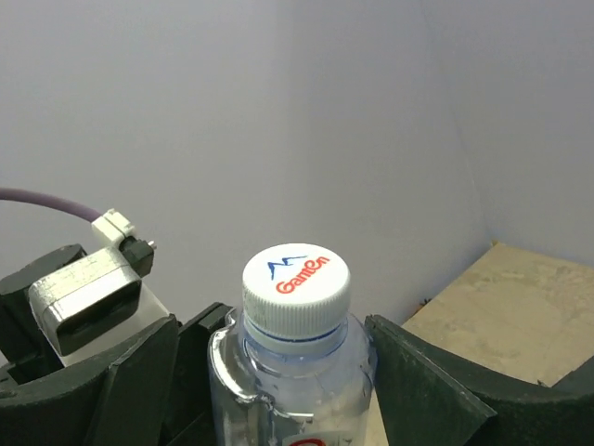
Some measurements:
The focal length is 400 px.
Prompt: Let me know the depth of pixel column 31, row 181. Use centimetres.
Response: 51.3 cm

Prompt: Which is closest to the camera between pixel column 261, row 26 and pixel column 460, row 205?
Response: Pixel column 261, row 26

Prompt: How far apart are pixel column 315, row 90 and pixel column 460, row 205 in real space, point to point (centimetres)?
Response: 40.0 cm

